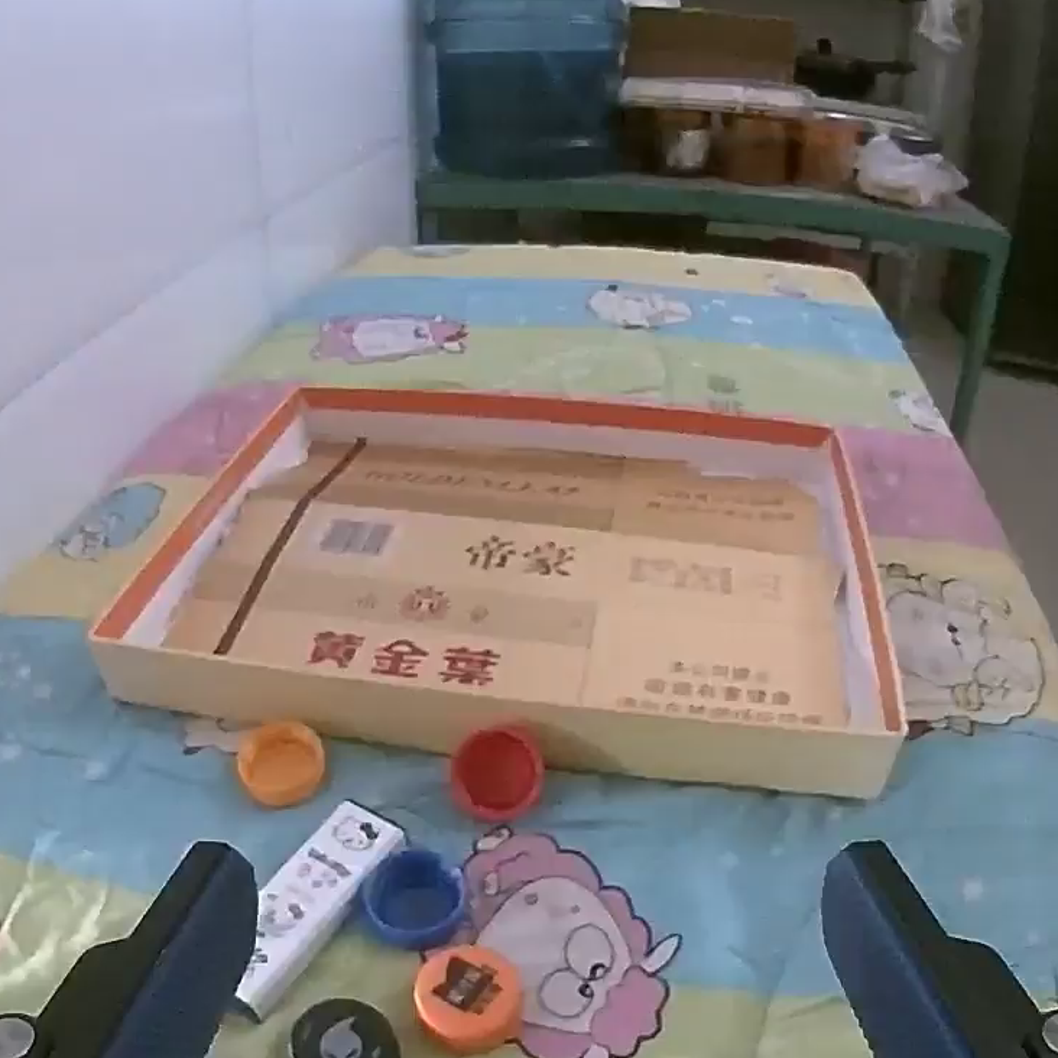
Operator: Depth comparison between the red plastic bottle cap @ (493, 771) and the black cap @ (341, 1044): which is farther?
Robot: The red plastic bottle cap.
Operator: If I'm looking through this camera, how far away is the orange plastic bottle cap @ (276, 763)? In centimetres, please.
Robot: Around 30.0 centimetres.
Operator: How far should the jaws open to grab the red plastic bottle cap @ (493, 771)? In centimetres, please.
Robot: Around 3.0 centimetres.
